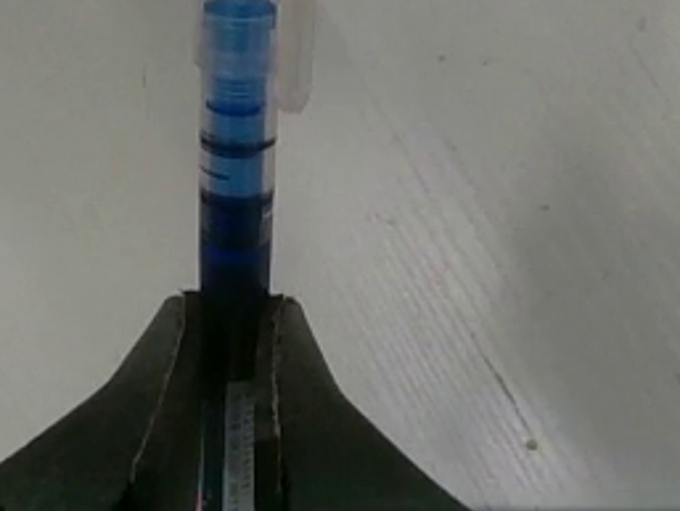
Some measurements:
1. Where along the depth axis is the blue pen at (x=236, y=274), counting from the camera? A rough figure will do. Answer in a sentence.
The distance between the lens and the blue pen at (x=236, y=274) is 14 cm.
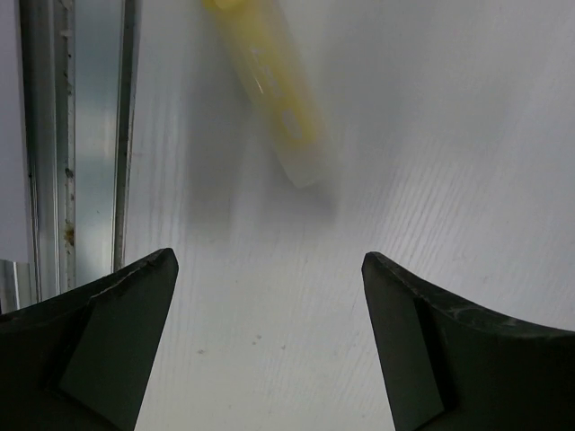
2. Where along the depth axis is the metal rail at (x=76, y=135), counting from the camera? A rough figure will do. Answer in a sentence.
The distance between the lens and the metal rail at (x=76, y=135) is 16 cm.
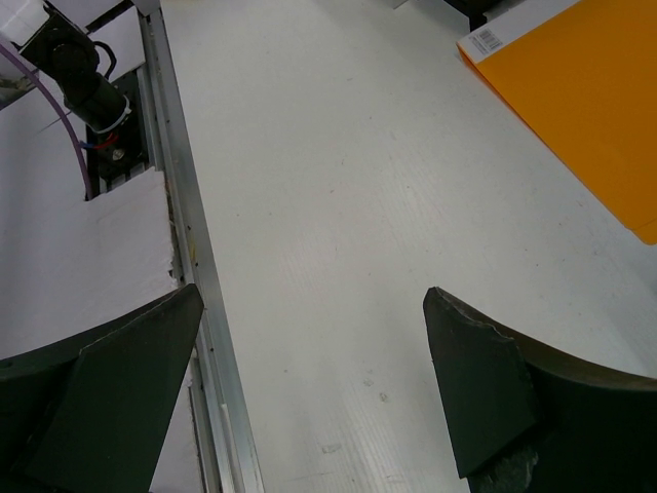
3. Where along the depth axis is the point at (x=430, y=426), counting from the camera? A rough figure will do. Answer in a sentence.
The distance between the lens and the point at (x=430, y=426) is 27 cm.
